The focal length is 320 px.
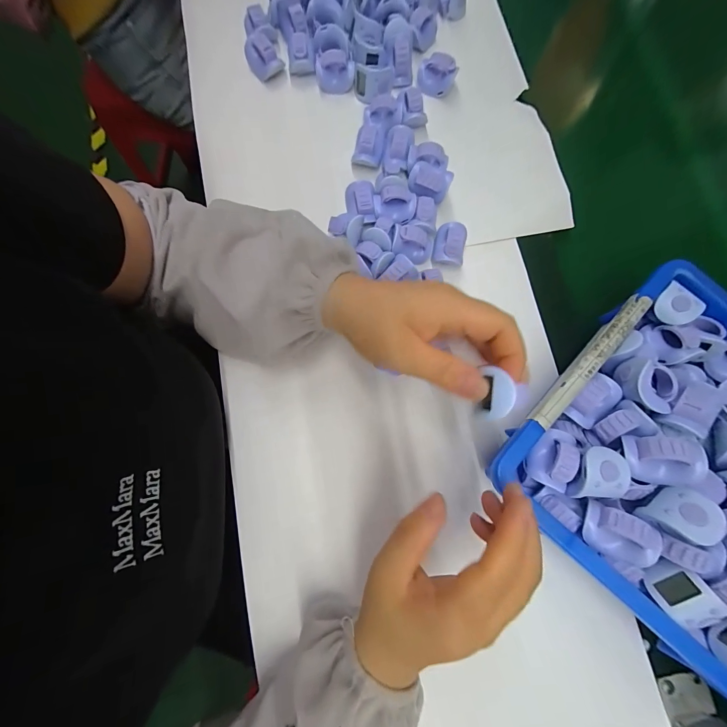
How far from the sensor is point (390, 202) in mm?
308

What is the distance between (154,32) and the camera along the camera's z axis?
0.521 metres

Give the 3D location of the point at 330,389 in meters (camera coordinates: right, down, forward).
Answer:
(-0.032, 0.025, 0.306)

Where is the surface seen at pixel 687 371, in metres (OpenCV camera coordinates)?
(0.254, 0.006, 0.254)

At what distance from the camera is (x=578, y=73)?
53.62 inches

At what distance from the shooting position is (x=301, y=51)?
0.335 metres

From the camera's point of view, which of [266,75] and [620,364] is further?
[266,75]

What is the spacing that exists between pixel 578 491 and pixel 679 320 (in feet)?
0.535

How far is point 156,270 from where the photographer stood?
0.822 ft

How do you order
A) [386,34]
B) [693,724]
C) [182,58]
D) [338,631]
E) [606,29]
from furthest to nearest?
[606,29]
[182,58]
[386,34]
[693,724]
[338,631]

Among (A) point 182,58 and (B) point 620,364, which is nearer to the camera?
(B) point 620,364

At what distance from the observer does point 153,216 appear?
247mm

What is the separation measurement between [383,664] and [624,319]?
290 millimetres

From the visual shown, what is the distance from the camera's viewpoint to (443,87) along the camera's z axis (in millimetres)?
349

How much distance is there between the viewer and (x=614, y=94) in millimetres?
1392

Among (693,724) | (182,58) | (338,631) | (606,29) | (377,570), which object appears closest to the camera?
(377,570)

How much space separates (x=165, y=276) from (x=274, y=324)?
0.102 metres

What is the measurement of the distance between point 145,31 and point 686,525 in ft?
2.946

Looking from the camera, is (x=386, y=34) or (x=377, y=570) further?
(x=386, y=34)

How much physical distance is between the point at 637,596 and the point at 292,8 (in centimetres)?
59.0

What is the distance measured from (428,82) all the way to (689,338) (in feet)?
1.142

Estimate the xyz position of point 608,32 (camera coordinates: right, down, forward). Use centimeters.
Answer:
(91.4, -123.5, 121.2)

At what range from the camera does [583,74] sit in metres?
1.362
